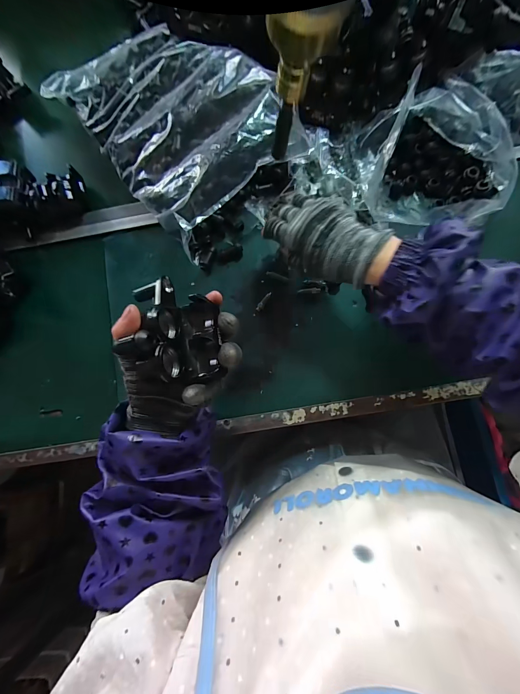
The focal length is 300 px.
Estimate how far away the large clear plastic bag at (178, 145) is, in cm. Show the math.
Edge pixels: (43, 81), (208, 264)
Physical size ≈ 29.8 cm
Apparent size = √((208 − 43)² + (264 − 81)²) = 246 px
Depth = focal length × physical size ÷ apparent size = 300 × 29.8 ÷ 246 = 36.3 cm
